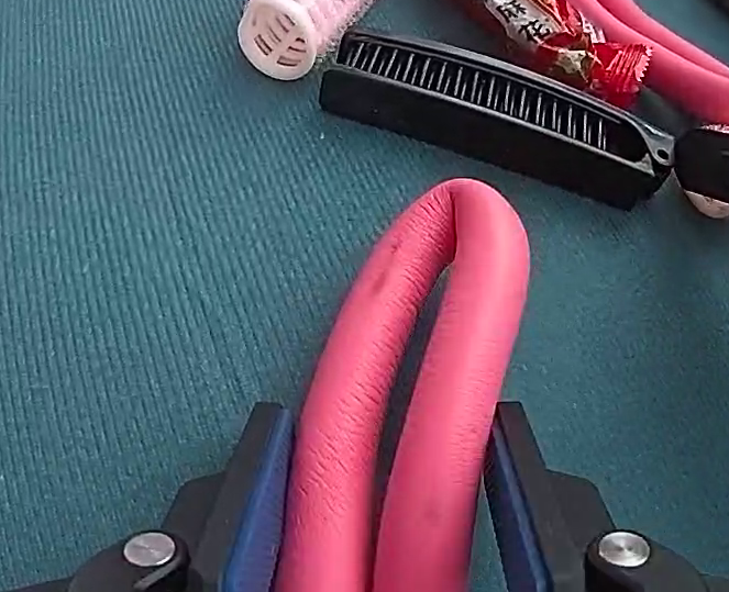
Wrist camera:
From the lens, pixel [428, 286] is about 14.0 centimetres away.
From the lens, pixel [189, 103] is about 17.6 centimetres away.
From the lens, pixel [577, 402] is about 14.7 centimetres away.
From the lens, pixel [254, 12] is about 16.9 centimetres away.
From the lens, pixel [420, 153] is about 18.1 centimetres away.
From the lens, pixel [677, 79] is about 19.7 centimetres away.
